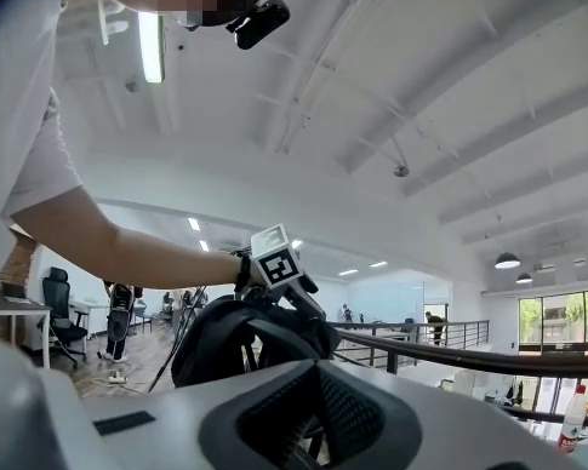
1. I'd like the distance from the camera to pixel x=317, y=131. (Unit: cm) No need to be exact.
247 cm.
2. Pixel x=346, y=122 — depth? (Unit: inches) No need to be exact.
91 in.
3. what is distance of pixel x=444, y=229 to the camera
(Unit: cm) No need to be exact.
385 cm.
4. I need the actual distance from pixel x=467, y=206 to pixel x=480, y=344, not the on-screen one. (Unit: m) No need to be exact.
4.29 m.
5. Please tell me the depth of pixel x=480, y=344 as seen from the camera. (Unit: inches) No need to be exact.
125 in.
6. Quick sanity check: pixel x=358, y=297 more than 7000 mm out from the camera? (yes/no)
No.
